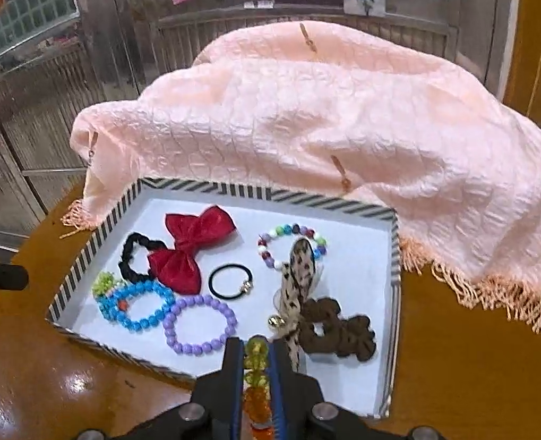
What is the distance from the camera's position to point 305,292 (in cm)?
29.1

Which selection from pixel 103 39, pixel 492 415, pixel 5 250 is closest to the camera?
pixel 492 415

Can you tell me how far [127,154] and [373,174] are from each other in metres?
0.348

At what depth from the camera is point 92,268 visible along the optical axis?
0.332 meters

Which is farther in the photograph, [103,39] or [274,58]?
[103,39]

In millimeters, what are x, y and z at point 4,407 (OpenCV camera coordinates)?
(-286, 189, 216)

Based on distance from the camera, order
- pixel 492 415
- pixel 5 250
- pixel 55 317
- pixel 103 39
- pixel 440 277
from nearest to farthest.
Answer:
pixel 492 415, pixel 55 317, pixel 440 277, pixel 103 39, pixel 5 250

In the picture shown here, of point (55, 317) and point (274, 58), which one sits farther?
point (274, 58)

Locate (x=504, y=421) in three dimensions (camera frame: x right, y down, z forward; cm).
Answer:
(22.1, 17.2, 19.8)

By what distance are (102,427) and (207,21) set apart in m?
0.702

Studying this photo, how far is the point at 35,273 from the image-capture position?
0.357m

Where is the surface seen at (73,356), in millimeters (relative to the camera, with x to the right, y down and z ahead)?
(-203, 136, 269)

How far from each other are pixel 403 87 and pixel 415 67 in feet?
0.394

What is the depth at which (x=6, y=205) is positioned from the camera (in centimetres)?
127.3

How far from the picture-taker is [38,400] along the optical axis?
0.229m

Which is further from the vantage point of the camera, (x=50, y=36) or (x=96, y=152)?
(x=50, y=36)

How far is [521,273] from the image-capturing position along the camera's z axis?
0.290 meters

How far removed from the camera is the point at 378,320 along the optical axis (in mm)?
287

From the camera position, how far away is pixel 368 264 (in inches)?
13.19

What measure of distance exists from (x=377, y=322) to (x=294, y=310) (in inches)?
3.26

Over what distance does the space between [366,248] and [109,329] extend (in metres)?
0.288

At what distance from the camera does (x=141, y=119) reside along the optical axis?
1.353ft

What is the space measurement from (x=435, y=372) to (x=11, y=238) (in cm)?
208.2
